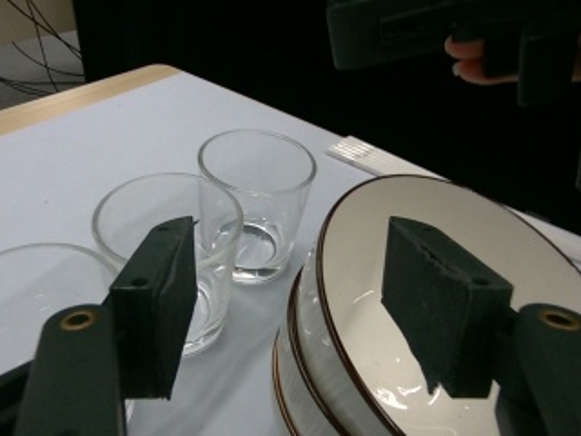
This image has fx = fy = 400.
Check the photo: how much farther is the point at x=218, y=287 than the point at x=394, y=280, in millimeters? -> 106 mm
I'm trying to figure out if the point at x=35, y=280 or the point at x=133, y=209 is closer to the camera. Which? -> the point at x=35, y=280
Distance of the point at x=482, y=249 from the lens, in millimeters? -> 190 mm
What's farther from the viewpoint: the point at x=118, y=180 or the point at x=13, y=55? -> the point at x=13, y=55
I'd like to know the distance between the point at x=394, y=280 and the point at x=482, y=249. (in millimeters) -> 111 mm
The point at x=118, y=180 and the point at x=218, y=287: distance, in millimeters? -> 192 mm
